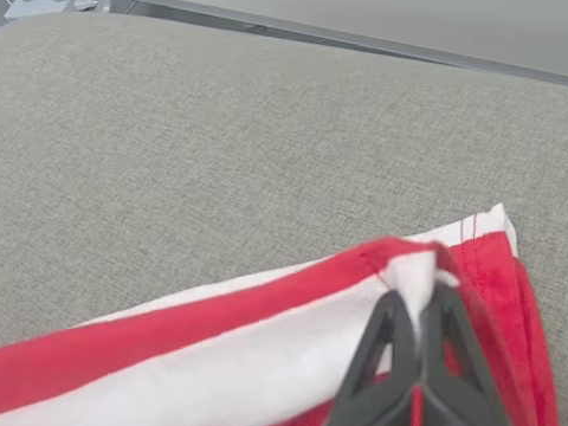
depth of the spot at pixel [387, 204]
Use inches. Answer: Maybe 10.6 inches.
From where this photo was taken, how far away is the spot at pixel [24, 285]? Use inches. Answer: Roughly 13.6 inches.
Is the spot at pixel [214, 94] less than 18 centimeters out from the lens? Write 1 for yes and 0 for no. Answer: 0
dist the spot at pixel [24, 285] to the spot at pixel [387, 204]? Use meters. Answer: They're about 0.203 meters apart.
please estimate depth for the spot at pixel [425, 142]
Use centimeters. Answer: Around 28.2 centimeters.
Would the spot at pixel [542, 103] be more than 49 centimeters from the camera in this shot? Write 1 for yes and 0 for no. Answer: 0
